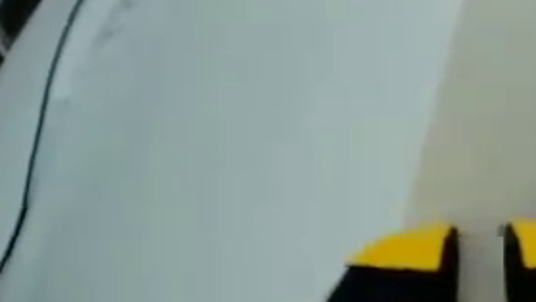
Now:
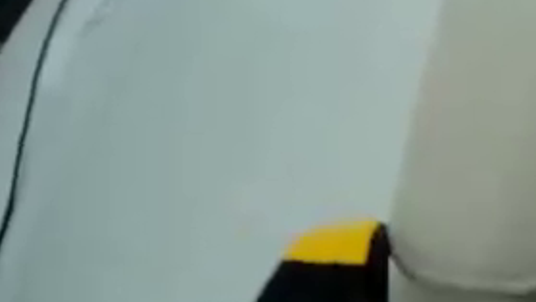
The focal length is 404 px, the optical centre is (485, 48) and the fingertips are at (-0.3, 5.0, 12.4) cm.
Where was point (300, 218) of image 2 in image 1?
[315, 234]
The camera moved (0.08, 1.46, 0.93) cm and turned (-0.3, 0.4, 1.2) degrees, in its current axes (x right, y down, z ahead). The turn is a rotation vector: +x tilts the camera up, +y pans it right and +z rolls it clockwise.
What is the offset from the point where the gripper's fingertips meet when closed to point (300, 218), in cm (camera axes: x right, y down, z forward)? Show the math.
Match in image 1: (315, 234)
Lens distortion: too large to triangulate
Estimated depth ≈ 14.2 cm
Right of the camera ≈ -7.6 cm
Down from the camera ≈ 6.9 cm
Offset = (right, down, depth) − fingertips = (-7.6, 6.9, 14.2) − (-0.3, 5.0, 12.4) = (-7.3, 1.9, 1.8) cm
Would closing now pinch that exact spot? no
